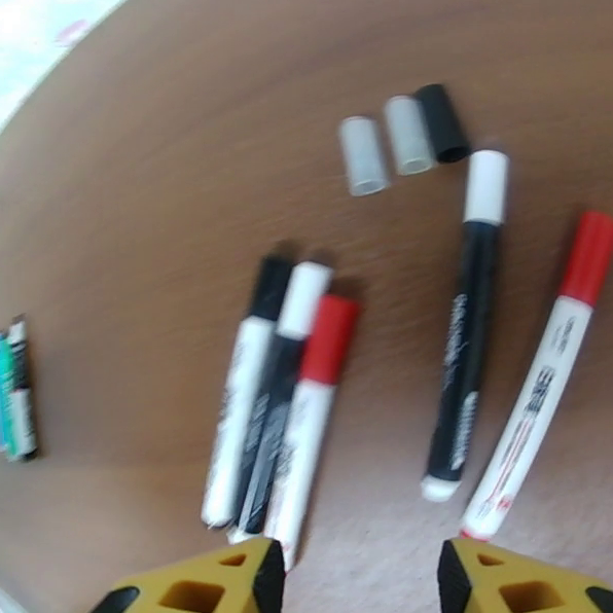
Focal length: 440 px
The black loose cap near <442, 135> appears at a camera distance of 17.2 centimeters.
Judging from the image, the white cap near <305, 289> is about 3.5 centimeters long.
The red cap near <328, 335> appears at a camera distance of 18.5 centimeters.
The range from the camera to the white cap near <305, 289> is 18.9 centimeters.
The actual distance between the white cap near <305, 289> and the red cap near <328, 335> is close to 2.3 centimeters.
